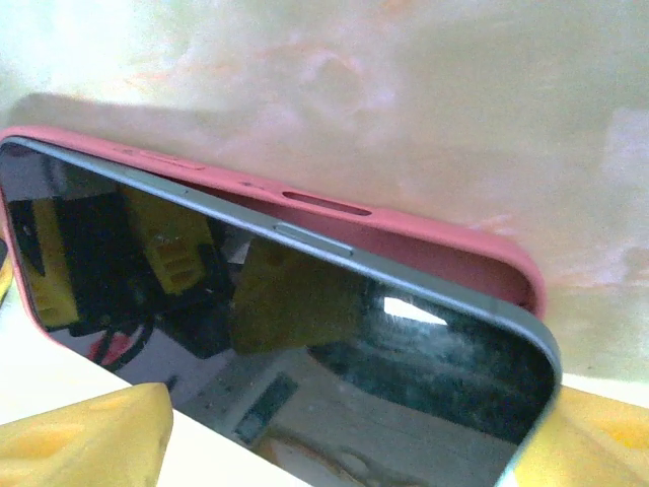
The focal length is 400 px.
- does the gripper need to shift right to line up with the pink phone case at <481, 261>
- yes
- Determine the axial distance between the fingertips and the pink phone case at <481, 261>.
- roughly 1.1 centimeters
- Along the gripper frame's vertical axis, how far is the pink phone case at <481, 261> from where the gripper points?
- up by 3.1 centimeters
